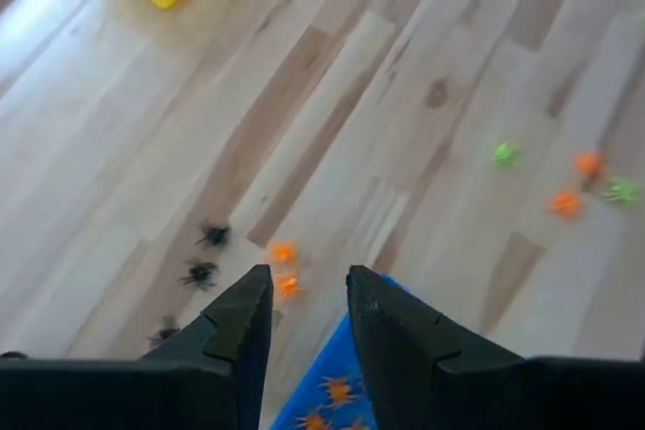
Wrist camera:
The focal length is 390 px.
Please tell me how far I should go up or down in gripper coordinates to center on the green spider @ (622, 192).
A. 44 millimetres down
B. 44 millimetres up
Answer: A
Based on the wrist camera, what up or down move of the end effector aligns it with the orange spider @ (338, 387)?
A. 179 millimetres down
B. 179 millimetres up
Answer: A
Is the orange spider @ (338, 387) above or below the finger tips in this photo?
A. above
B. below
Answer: B
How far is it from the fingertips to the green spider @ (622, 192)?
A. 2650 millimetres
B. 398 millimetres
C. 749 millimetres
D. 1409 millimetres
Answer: B
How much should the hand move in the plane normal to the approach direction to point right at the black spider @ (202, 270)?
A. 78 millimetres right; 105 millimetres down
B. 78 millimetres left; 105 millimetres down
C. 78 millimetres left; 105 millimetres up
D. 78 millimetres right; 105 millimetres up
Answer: B
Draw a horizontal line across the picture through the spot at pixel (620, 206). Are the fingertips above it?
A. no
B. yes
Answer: A
